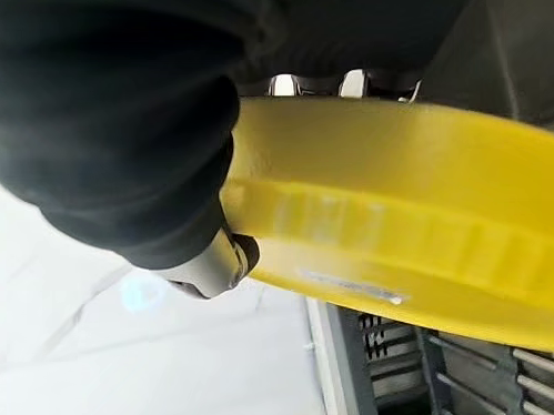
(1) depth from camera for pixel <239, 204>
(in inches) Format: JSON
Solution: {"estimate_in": 4.3}
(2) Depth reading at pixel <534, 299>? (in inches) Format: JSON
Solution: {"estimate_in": 3.5}
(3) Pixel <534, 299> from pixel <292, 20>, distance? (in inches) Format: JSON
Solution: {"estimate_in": 3.6}
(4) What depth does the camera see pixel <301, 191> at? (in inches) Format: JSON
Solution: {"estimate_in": 3.9}
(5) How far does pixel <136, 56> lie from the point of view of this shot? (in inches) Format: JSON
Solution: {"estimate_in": 1.7}
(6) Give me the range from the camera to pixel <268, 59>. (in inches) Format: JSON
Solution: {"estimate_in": 3.7}
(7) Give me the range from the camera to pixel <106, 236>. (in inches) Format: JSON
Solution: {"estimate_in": 2.7}
